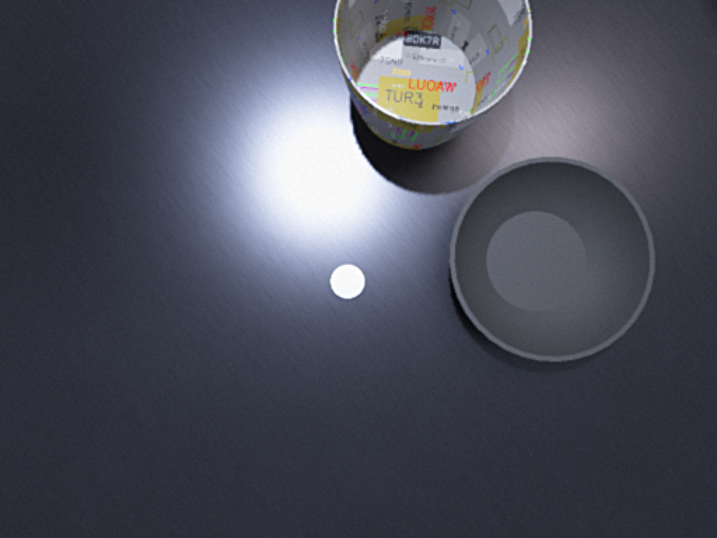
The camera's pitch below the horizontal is 87 degrees.
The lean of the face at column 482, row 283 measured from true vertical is 53 degrees.
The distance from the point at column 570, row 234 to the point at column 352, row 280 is 5.8 inches.
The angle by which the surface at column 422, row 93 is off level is 0 degrees.
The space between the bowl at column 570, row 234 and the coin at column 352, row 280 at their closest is 2.4 inches.
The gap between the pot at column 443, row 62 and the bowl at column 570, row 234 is 1.3 inches.
